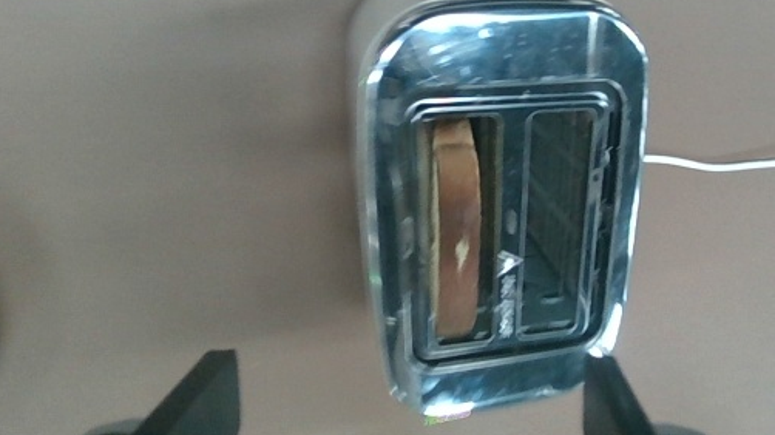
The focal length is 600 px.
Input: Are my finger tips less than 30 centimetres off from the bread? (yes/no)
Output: yes
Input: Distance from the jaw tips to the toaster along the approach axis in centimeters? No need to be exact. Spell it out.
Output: nineteen centimetres
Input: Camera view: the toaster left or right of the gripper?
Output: right
